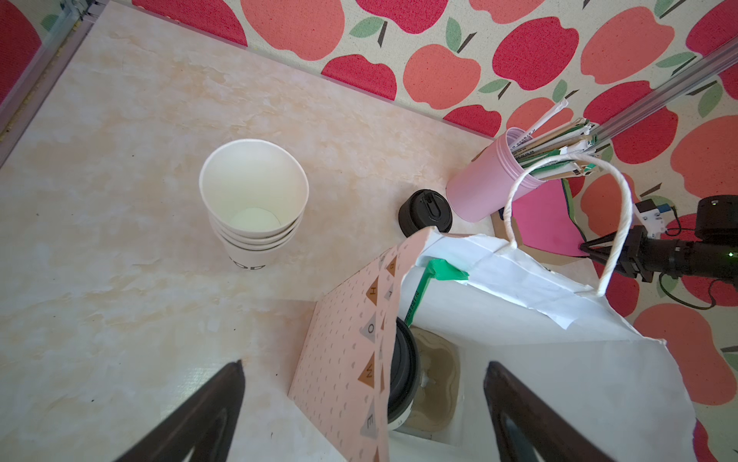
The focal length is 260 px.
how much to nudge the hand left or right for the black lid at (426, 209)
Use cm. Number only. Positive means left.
-10.7

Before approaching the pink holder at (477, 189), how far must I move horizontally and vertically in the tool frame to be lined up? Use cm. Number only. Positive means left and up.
-21.0, -7.1

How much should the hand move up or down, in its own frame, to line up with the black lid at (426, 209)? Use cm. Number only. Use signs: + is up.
-8.5

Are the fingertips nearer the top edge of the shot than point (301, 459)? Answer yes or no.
Yes.

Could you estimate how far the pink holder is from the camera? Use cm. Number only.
47.5

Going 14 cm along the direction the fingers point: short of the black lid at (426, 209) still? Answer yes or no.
Yes.

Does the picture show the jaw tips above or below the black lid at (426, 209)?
Below.

